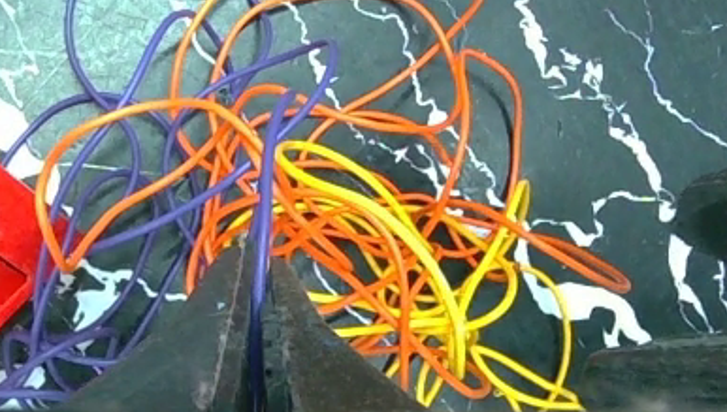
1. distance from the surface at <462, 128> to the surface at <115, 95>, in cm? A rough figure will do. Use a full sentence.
The vector from the surface at <462, 128> to the surface at <115, 95> has a length of 10 centimeters.
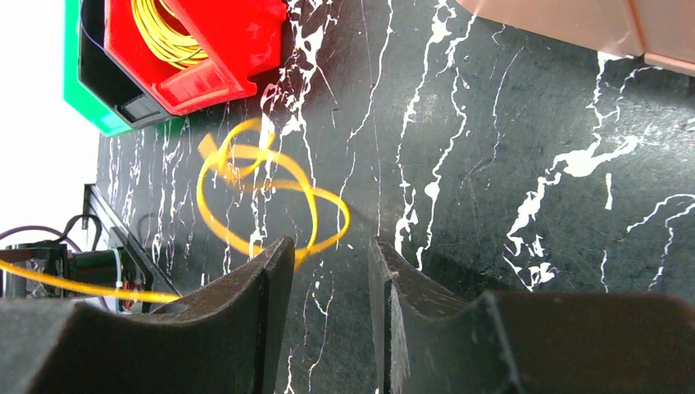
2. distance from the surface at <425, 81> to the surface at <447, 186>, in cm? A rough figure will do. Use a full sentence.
The vector from the surface at <425, 81> to the surface at <447, 186> has a length of 5 centimeters.
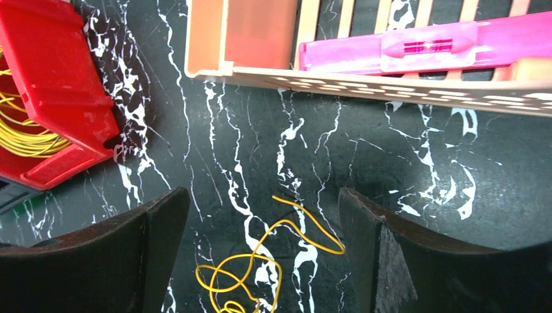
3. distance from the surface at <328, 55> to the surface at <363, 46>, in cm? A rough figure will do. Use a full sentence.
The vector from the surface at <328, 55> to the surface at <363, 46> has a length of 2 centimeters.
